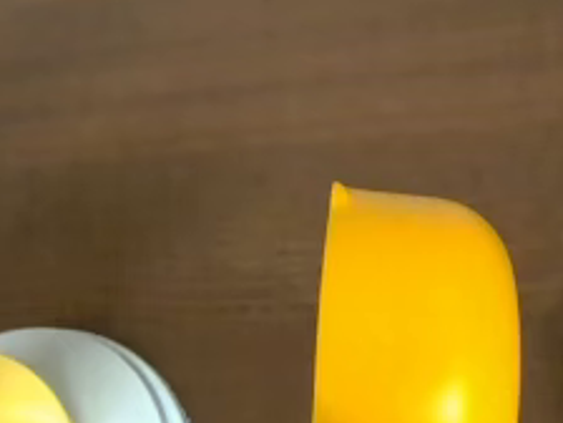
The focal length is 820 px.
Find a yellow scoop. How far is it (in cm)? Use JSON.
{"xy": [418, 346], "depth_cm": 10.0}
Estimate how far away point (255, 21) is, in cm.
48.1
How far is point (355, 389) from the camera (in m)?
0.100
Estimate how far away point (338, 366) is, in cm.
10.0
